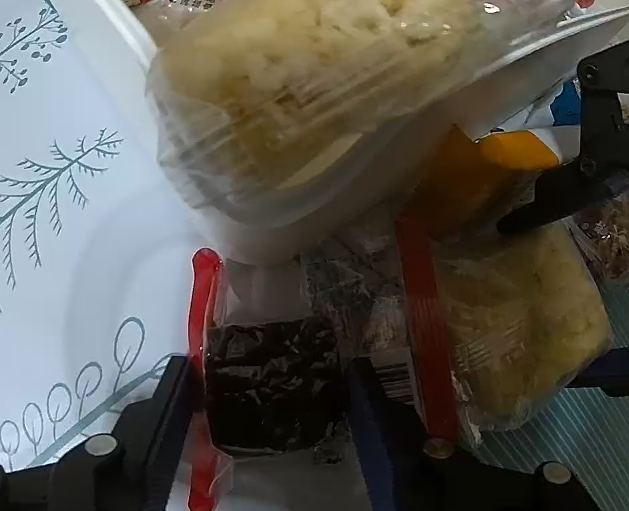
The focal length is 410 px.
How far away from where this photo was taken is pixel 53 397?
108 millimetres

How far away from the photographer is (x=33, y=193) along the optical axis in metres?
0.131

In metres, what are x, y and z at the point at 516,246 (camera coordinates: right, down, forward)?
(0.072, -0.004, 0.135)

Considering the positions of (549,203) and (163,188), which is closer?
(549,203)

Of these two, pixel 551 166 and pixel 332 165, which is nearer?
pixel 332 165

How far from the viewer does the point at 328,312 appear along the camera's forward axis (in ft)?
0.442

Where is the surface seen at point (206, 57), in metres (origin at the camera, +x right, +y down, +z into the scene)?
(-0.016, -0.030, 0.056)

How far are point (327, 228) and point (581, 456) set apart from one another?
5.86 inches

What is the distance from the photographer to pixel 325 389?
10.5 centimetres

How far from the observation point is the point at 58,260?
124 millimetres

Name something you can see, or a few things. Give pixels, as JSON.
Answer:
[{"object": "clear-wrapped yellow cake", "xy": [521, 328]}]

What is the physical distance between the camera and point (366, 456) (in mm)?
90

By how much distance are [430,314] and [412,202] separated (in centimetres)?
4.6

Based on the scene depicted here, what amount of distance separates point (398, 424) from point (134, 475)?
2.28 inches

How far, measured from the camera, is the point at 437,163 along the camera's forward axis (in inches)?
5.04

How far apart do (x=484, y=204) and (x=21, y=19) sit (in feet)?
0.831

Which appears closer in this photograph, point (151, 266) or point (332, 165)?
point (332, 165)

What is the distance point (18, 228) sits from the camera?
12.4 cm
